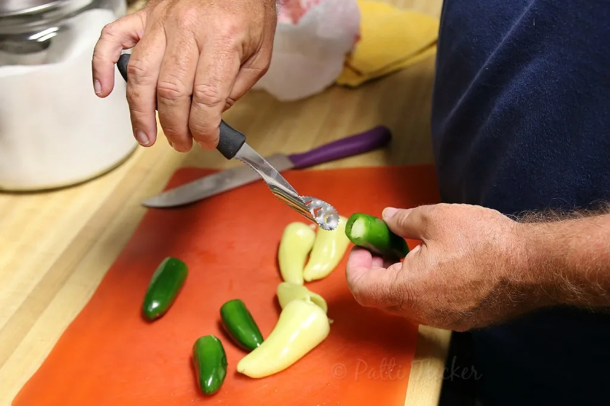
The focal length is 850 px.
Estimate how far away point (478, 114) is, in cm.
65.9
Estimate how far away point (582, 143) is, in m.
0.580
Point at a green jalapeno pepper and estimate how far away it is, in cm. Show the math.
Location: (164, 287)
Endpoints: (148, 319), (178, 259)
Size in pixels = sqrt((178 - 148)^2 + (319 - 259)^2) = 67 px
True size: about 5.2 cm
Distance = focal length * true size / size in pixels = 850 * 5.2 / 67 = 66.0 cm
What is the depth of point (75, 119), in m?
0.717
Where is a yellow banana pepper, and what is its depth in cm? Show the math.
Location: (287, 340)
Endpoints: (247, 375), (321, 309)
Size in pixels = sqrt((321 - 247)^2 + (375 - 309)^2) = 99 px
True size: about 7.3 cm
Distance = focal length * true size / size in pixels = 850 * 7.3 / 99 = 62.7 cm
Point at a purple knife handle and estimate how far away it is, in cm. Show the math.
Location: (343, 147)
Endpoints: (293, 162), (390, 134)
Size in pixels = sqrt((390 - 293)^2 + (162 - 134)^2) = 101 px
True size: about 9.5 cm
Distance = focal length * true size / size in pixels = 850 * 9.5 / 101 = 80.0 cm
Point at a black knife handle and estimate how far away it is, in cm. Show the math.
Location: (226, 130)
Endpoints: (118, 61), (239, 147)
Size in pixels = sqrt((239 - 118)^2 + (147 - 61)^2) = 148 px
True size: about 10.8 cm
Distance = focal length * true size / size in pixels = 850 * 10.8 / 148 = 62.0 cm
